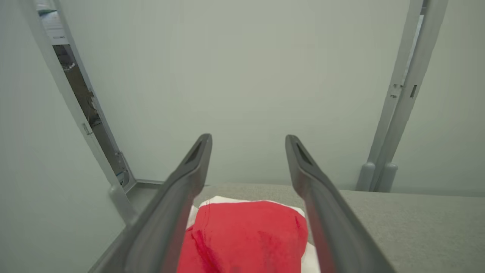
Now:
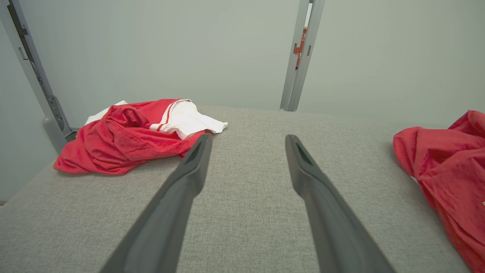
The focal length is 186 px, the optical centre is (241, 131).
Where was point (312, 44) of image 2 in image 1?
[418, 83]
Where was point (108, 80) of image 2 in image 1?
[168, 136]
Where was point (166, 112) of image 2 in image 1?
hidden
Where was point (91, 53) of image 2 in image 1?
[151, 111]
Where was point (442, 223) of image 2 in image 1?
out of view
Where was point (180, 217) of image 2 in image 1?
on the gripper
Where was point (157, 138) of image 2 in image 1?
out of view
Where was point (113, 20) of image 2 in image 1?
[171, 78]
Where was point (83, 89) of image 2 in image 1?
[145, 145]
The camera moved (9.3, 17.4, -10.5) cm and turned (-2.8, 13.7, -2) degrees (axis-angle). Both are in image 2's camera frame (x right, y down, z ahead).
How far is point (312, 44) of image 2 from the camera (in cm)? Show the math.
Same point in image 1: (418, 83)
Lens distortion: too large to triangulate
Estimated depth ≈ 65.9 cm
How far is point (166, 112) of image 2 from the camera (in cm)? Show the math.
Same point in image 1: hidden, so can't triangulate
Estimated depth ≈ 33.6 cm
